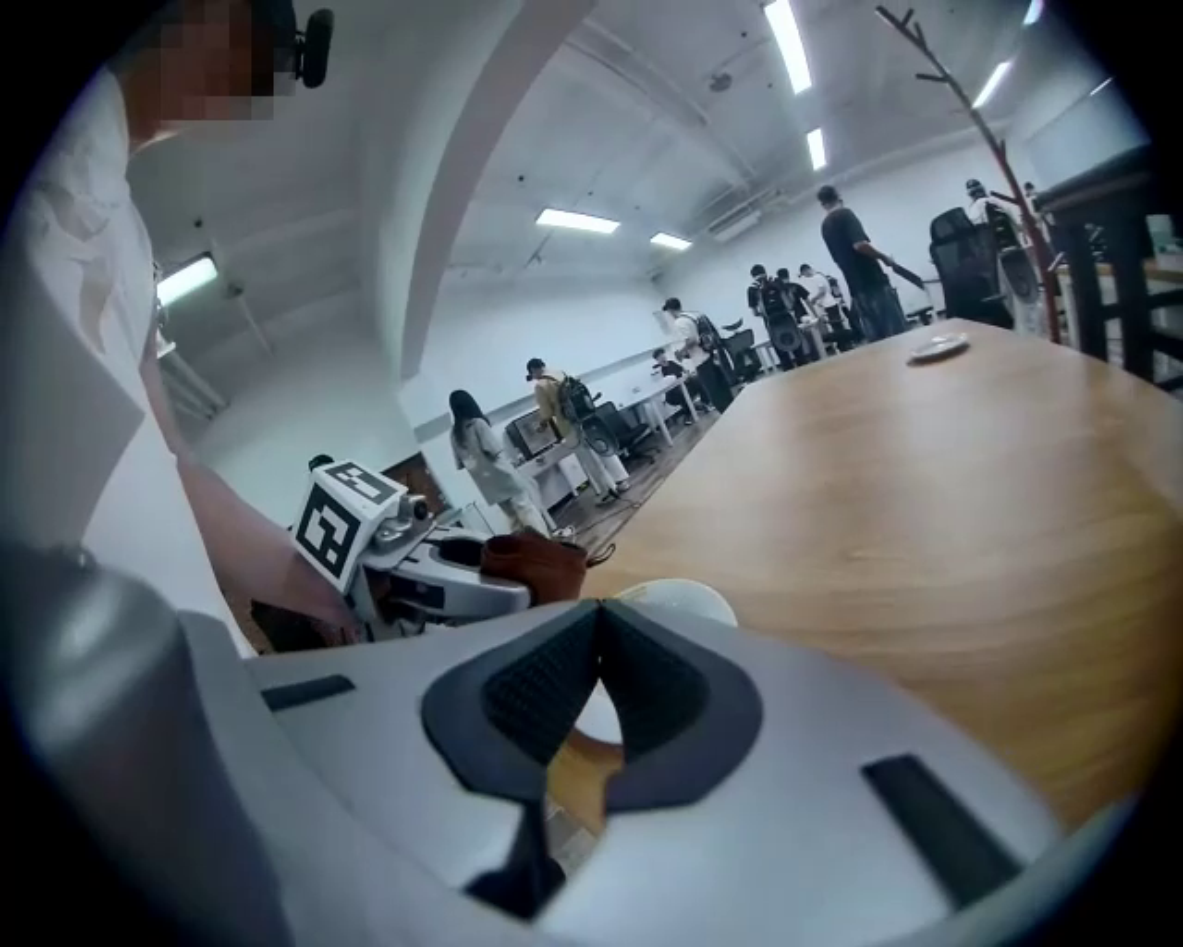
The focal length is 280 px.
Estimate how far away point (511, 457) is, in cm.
303.5
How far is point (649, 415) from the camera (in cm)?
400.4
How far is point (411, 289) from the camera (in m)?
1.330
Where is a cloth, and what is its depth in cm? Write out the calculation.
Position in the image: (535, 553)
Edge pixels: (481, 554), (584, 577)
Apparent span = √((584 - 481)² + (577 - 554)²) = 106 px
Physical span ≈ 8.0 cm
Depth = focal length × physical span / apparent span = 280 × 8.0 / 106 = 21.1 cm
